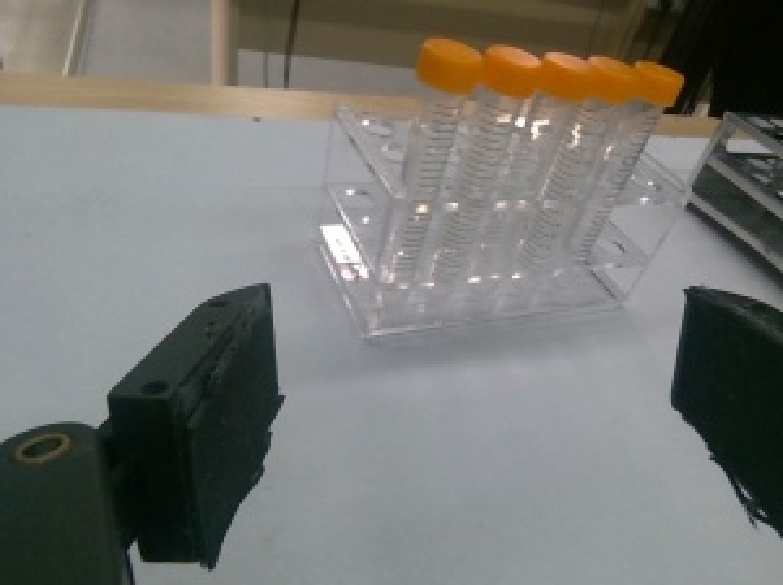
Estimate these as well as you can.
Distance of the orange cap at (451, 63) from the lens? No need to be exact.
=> Approx. 7 inches.
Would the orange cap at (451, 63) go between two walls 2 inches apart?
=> Yes.
